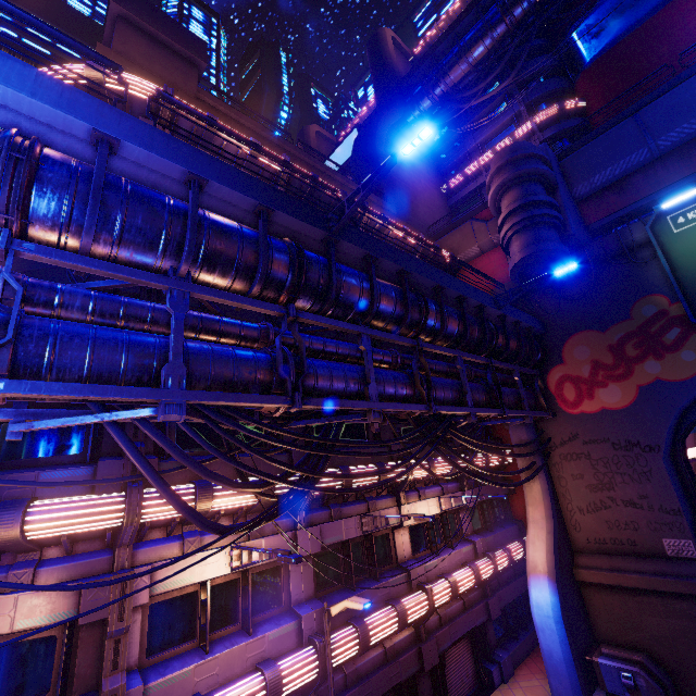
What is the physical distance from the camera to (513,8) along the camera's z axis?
95.1 feet

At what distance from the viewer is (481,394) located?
13.9m

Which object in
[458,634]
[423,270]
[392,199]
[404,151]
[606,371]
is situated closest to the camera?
[404,151]

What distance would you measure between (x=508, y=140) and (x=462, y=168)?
18.1 ft

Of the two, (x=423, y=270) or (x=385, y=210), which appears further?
(x=385, y=210)

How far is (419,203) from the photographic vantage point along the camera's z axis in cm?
3234

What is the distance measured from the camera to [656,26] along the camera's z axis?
26.0 metres

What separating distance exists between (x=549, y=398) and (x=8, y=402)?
69.8 ft

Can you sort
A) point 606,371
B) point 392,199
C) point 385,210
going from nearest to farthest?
1. point 606,371
2. point 385,210
3. point 392,199

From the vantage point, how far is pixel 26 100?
531cm

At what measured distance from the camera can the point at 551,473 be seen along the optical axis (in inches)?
698

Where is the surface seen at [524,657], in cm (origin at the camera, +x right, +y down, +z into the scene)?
(839, 1468, 1652)

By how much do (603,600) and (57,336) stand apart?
21.6m

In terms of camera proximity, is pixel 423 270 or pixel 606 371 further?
pixel 606 371

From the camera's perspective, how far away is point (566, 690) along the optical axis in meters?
12.9

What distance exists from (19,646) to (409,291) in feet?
42.0

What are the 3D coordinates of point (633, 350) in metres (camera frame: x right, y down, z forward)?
(13.10, 0.12, 15.97)

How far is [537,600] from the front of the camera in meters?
14.1

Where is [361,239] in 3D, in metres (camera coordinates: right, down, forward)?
(0.39, -3.09, 9.94)

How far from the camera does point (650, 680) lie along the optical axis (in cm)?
1255

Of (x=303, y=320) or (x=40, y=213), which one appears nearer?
(x=40, y=213)

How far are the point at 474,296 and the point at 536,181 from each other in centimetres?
906

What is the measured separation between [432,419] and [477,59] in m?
36.7
